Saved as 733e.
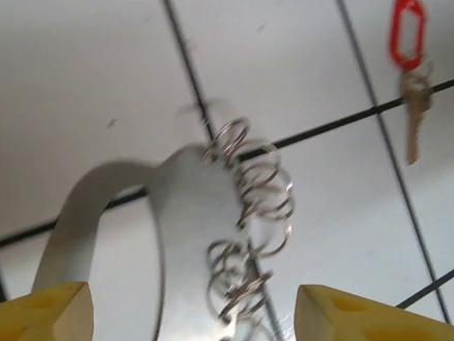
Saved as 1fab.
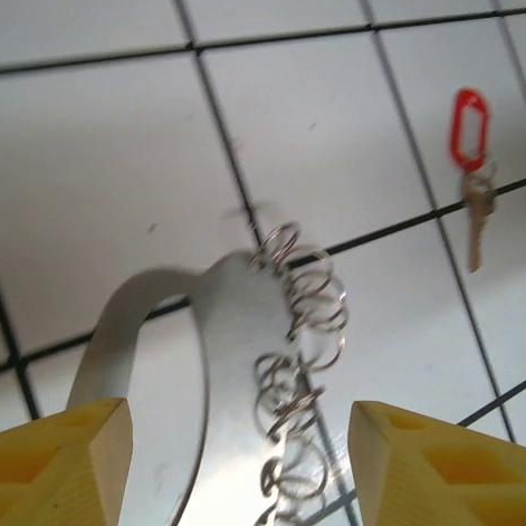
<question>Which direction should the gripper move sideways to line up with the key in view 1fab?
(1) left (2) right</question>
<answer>(2) right</answer>
